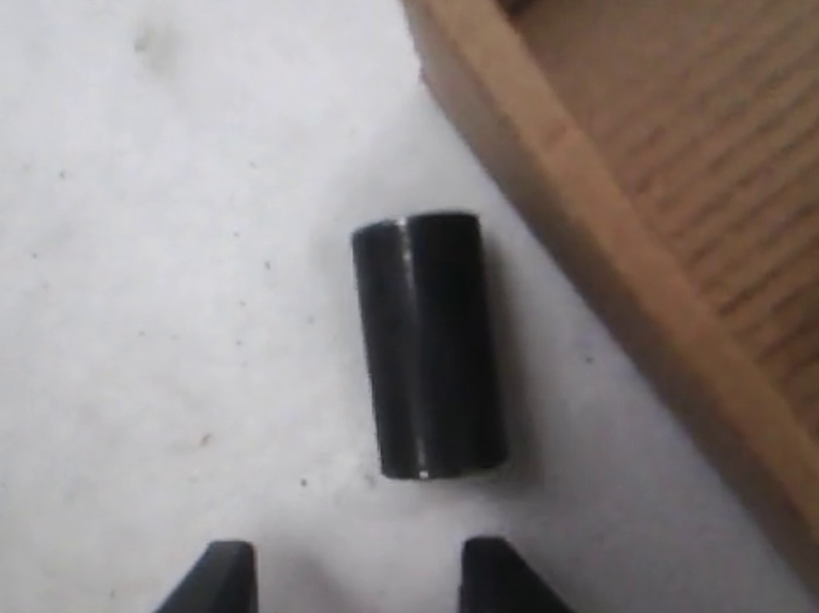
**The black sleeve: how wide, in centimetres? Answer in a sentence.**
The real width of the black sleeve is roughly 1.7 cm.

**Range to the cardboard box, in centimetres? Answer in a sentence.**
In this image, the depth of the cardboard box is roughly 8.3 cm.

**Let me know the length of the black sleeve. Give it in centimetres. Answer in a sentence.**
Tip to tip, the black sleeve measures about 3.4 cm.

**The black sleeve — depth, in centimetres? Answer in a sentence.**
The photo places the black sleeve at a depth of 11.0 cm.

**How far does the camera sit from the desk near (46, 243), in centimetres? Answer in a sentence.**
The depth of the desk is 12.8 cm.

